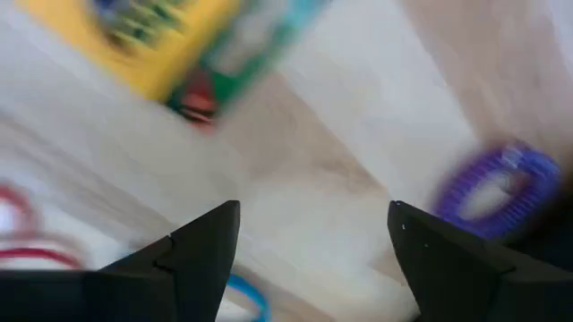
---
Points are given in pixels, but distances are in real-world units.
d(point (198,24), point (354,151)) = 6.9cm
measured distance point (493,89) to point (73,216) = 16.4cm
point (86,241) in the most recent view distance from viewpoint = 10.7cm
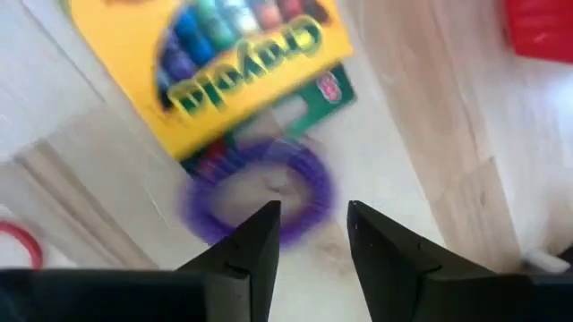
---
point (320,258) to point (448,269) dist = 7.7cm
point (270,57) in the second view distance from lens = 9.1cm
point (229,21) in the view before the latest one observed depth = 8.3cm
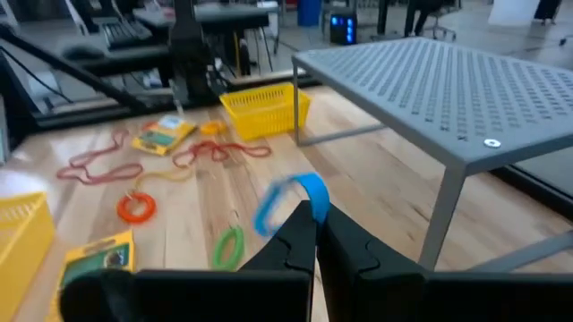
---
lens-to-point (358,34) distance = 435.9cm
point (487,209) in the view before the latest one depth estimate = 15.4cm
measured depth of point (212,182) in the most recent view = 43.2cm
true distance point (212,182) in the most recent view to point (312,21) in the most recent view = 533.5cm
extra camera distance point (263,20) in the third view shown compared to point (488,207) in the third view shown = 75.6cm
